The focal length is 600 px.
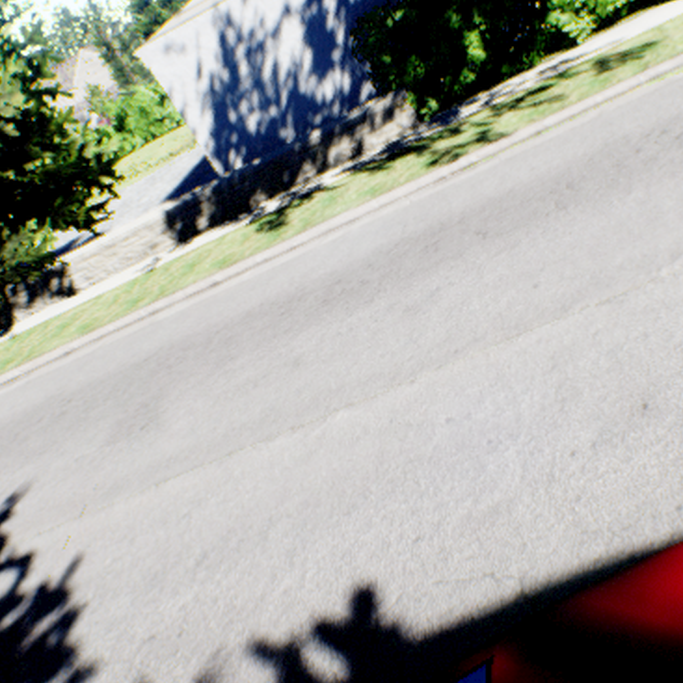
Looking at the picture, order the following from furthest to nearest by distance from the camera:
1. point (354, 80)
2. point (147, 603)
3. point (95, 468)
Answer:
1. point (354, 80)
2. point (95, 468)
3. point (147, 603)

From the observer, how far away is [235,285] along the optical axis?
8.92 metres

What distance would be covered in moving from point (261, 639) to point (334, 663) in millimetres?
563

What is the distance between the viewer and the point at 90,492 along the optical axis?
238 inches

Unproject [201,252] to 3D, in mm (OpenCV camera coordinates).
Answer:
(-2405, -1606, 10911)

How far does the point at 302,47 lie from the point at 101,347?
322 inches

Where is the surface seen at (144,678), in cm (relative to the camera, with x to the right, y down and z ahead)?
(-115, 201, 382)

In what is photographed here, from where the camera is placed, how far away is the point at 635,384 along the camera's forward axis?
3.55 meters

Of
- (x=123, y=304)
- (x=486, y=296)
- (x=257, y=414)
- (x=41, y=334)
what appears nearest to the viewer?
(x=486, y=296)

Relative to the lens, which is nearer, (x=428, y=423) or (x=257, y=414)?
(x=428, y=423)

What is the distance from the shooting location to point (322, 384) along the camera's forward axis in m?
5.46

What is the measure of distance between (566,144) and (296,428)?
16.2 feet

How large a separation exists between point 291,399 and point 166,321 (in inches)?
167

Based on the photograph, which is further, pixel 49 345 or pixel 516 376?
pixel 49 345

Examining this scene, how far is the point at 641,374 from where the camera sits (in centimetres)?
358

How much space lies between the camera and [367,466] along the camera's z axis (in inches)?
168

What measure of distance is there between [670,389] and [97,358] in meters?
8.07

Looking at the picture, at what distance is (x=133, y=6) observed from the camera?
166 feet

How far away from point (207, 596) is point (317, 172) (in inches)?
345

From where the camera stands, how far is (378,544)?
366cm

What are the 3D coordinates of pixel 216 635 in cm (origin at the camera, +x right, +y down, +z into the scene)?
(-72, 176, 378)

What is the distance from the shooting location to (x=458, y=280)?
572 cm

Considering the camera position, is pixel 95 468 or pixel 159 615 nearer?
pixel 159 615
